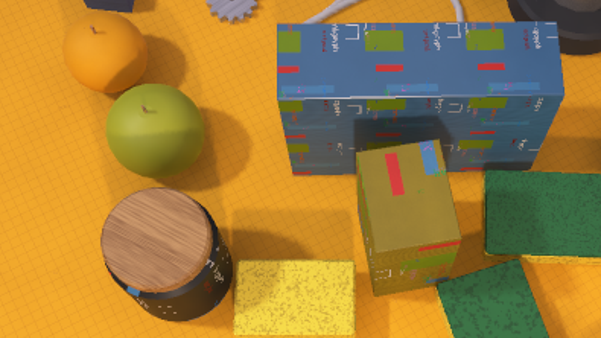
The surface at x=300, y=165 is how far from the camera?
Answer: 75 cm.
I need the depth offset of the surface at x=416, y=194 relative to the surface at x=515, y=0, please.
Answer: -17 cm.
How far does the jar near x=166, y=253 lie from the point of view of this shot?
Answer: 65 cm.
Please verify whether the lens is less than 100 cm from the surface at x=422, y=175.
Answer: Yep.
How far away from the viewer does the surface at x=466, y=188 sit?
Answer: 76 cm.
